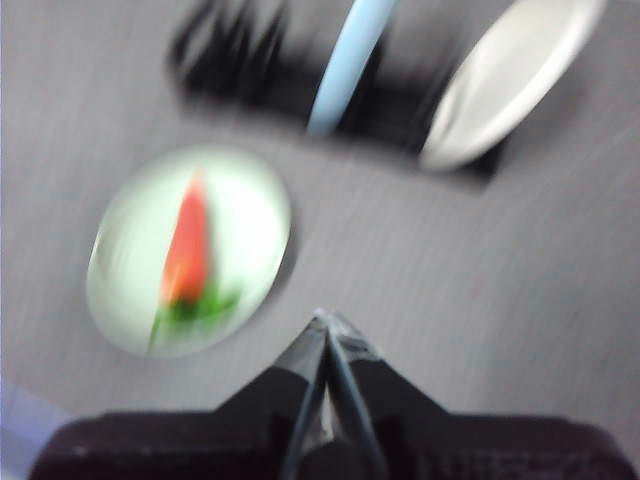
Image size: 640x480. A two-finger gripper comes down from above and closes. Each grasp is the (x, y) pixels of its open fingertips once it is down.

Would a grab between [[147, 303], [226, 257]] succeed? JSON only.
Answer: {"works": true}

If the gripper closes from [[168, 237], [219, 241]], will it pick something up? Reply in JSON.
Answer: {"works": true}

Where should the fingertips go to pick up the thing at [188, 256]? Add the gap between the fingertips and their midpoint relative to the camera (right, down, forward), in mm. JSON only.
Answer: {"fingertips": [[161, 259], [218, 266]], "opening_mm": 61, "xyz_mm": [-143, 25, 466]}

